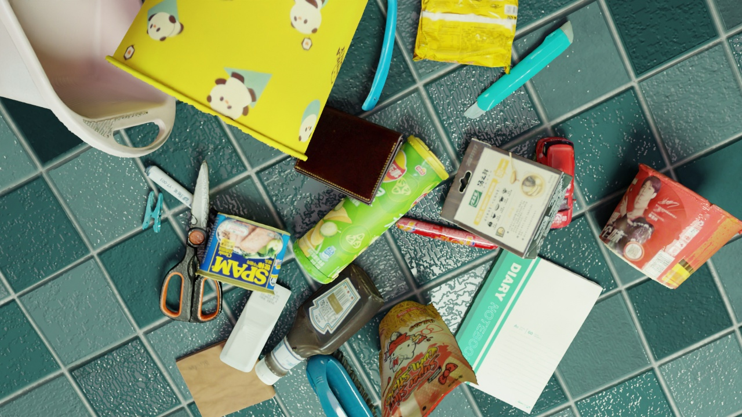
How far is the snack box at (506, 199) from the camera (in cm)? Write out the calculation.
Edge pixels: (455, 174), (553, 220)
Actual size across the view ≈ 13.6 cm
Size in pixels = sqrt((553 - 455)^2 + (220 - 174)^2) = 108 px
Focal length ≈ 530 px
Depth = focal length * actual size / size in pixels = 530 * 13.6 / 108 = 66.7 cm
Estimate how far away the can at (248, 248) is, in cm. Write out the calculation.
Edge pixels: (207, 241), (281, 264)
Actual size across the view ≈ 9.9 cm
Size in pixels = sqrt((281 - 207)^2 + (264 - 241)^2) = 77 px
Depth = focal length * actual size / size in pixels = 530 * 9.9 / 77 = 68.1 cm
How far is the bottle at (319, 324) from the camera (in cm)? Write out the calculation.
Edge pixels: (259, 378), (371, 281)
Actual size across the view ≈ 19.9 cm
Size in pixels = sqrt((371 - 259)^2 + (378 - 281)^2) = 148 px
Depth = focal length * actual size / size in pixels = 530 * 19.9 / 148 = 71.3 cm
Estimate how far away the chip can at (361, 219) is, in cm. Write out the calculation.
Edge pixels: (303, 271), (433, 152)
Actual size across the view ≈ 22.5 cm
Size in pixels = sqrt((433 - 303)^2 + (271 - 152)^2) = 176 px
Depth = focal length * actual size / size in pixels = 530 * 22.5 / 176 = 67.8 cm
